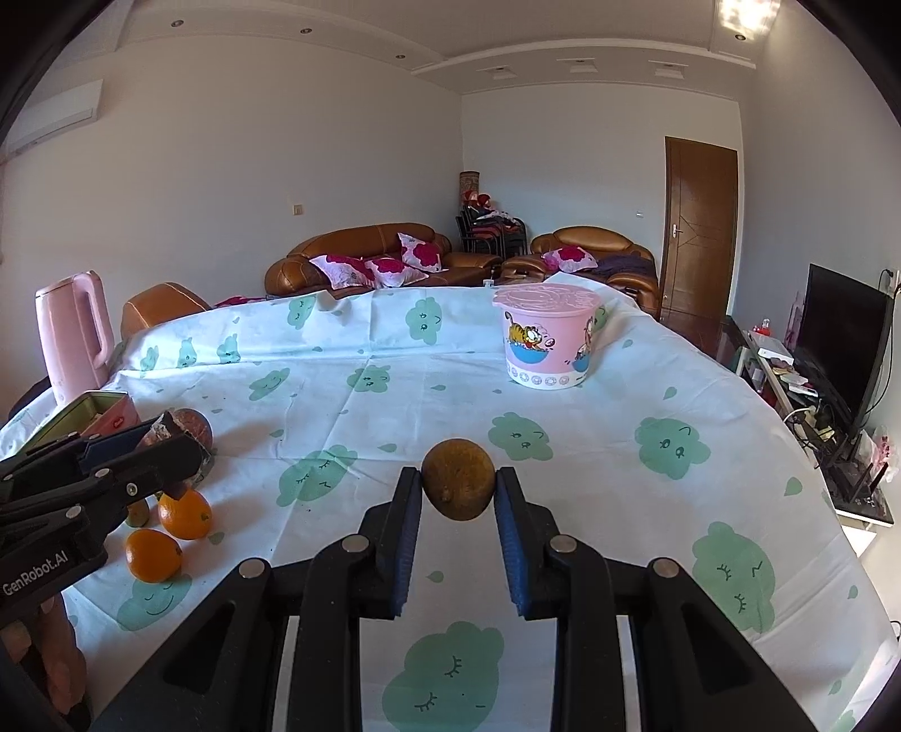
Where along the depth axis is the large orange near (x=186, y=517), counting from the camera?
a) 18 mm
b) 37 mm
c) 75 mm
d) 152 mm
d
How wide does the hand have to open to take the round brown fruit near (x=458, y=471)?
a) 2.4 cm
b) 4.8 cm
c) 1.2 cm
a
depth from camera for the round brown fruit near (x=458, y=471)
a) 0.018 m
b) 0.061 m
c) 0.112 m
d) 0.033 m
c
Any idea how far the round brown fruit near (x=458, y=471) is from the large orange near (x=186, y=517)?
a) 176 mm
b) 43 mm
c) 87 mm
a
